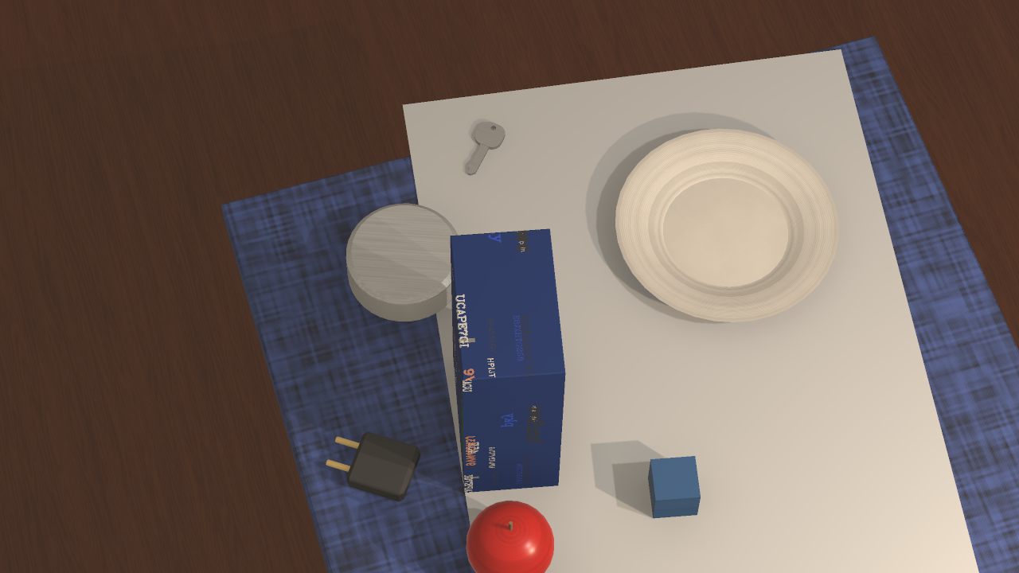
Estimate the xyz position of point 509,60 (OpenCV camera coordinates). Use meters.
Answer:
(0.000, -0.268, 2.943)

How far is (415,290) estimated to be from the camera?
5.914 feet

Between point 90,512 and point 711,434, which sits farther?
point 90,512

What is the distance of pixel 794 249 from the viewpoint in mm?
1853

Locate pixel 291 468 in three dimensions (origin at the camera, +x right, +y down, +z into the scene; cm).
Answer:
(-23.5, 19.7, 268.7)

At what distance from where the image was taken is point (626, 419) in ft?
5.882

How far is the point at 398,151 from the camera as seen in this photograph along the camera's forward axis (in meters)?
2.880

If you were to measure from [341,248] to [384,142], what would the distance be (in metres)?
1.036

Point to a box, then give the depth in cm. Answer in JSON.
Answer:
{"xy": [507, 359], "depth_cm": 161.4}

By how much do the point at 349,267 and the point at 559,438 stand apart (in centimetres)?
22.5

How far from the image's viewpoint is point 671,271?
1.842m

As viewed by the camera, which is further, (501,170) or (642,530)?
(501,170)

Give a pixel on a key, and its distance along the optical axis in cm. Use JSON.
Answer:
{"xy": [486, 143], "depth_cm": 190.0}

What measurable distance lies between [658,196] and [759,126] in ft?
0.345

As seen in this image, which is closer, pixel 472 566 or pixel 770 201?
pixel 472 566

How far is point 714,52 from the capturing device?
2.950 m

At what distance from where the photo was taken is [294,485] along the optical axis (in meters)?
2.678

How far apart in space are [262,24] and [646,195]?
1190mm

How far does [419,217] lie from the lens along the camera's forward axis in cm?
183.2
